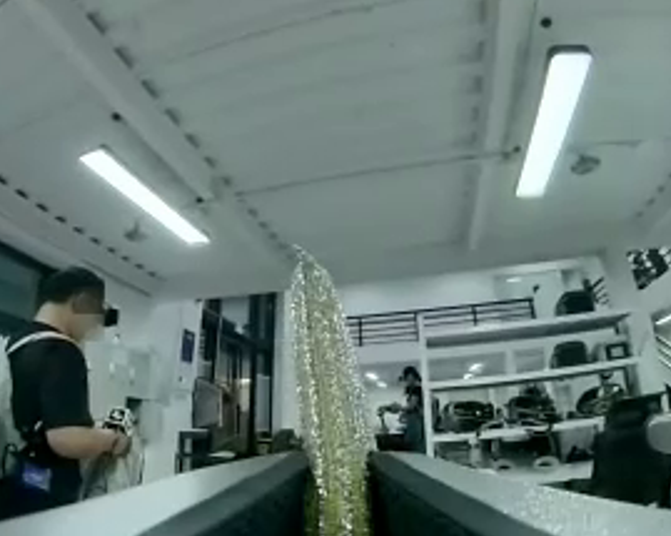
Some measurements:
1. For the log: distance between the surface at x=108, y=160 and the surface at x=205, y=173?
0.81 m
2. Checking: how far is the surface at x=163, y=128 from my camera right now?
2.37 m
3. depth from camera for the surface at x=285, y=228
3.94 m
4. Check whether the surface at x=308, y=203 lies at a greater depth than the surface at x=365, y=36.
yes
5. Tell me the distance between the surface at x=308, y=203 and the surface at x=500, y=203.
1.91 m
